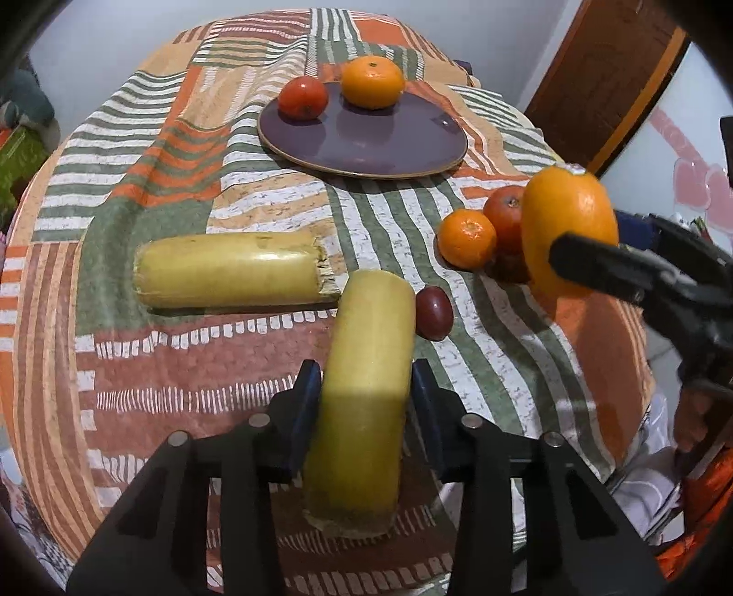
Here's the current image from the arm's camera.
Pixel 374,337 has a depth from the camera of 0.109 m.
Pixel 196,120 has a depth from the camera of 0.208 m.
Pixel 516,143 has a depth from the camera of 0.284 m.
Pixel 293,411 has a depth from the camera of 0.083 m.
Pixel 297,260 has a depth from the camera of 0.124 m.
